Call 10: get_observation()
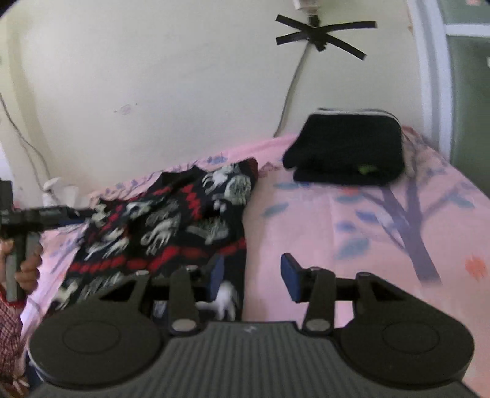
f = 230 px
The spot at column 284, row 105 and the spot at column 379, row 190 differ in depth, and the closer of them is the spot at column 379, row 190.
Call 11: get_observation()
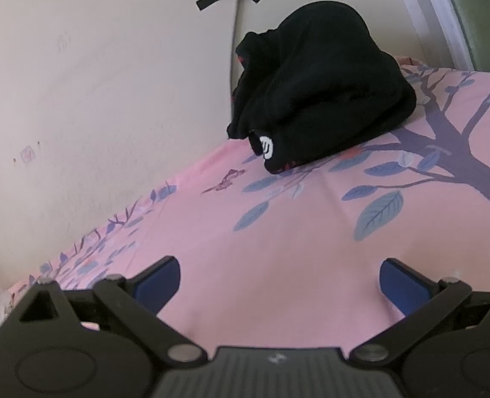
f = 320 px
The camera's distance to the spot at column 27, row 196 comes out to 549 millimetres.
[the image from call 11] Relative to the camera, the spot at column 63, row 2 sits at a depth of 404 millimetres.
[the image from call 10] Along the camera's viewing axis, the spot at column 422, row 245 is 173 millimetres out.
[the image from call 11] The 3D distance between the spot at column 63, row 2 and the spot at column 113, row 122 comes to 246 millimetres.
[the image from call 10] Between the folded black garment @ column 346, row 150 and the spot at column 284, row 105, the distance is 256 millimetres.
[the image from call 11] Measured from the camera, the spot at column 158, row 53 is 466 millimetres away.
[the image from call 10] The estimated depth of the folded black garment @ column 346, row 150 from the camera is 278 millimetres.
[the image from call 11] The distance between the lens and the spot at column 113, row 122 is 508 millimetres.
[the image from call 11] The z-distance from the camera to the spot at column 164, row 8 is 434 millimetres.
